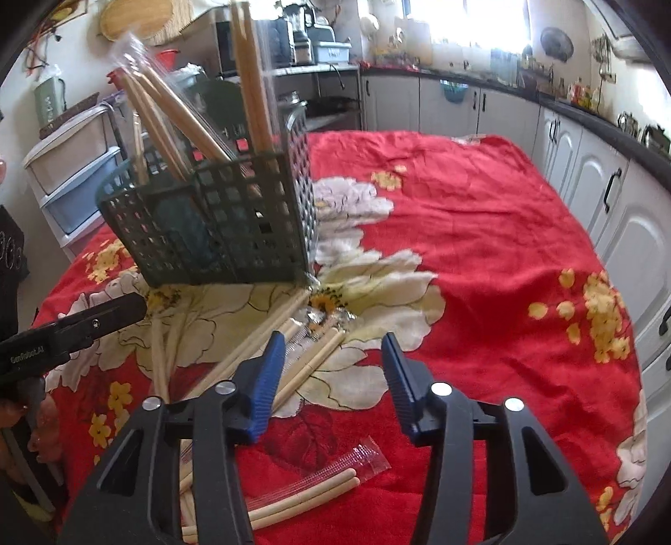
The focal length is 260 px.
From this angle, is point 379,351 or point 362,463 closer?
point 362,463

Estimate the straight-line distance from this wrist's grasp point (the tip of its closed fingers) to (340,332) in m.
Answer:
0.029

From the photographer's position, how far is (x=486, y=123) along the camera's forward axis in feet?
3.899

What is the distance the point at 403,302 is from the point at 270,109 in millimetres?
137

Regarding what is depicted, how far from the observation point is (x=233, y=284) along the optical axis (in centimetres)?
18.5

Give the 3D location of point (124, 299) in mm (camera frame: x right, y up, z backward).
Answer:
(-124, -14, -116)

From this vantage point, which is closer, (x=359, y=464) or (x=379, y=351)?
(x=359, y=464)

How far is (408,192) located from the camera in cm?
26.5

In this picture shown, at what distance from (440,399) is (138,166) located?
10.93 inches

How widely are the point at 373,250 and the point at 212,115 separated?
0.173m

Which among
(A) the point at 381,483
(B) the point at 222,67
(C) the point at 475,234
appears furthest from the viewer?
(B) the point at 222,67

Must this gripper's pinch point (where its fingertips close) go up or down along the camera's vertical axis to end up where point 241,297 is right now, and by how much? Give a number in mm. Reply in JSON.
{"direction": "up", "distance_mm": 21}

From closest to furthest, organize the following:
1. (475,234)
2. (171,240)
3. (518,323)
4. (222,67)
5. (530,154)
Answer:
1. (518,323)
2. (171,240)
3. (475,234)
4. (222,67)
5. (530,154)

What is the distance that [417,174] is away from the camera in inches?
11.58

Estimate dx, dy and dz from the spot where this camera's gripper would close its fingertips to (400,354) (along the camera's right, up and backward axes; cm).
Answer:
(2.5, 0.6, 3.4)

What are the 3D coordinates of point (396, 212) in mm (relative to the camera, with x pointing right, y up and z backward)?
(61, 61, -238)

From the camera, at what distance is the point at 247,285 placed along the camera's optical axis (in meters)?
0.184

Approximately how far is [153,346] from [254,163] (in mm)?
149

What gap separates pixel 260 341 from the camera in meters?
0.153

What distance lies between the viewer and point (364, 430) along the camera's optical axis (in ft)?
0.375

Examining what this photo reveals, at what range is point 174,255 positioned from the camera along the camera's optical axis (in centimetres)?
18.0

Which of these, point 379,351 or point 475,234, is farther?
point 475,234

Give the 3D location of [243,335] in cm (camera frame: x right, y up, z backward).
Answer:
(-5.8, -3.9, -15.9)

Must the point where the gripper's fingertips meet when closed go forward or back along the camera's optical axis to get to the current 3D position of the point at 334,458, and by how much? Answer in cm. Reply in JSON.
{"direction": "back", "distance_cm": 2.4}

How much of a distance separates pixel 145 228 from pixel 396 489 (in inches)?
9.26

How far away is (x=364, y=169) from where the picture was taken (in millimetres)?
321

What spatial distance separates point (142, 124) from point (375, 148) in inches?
14.01
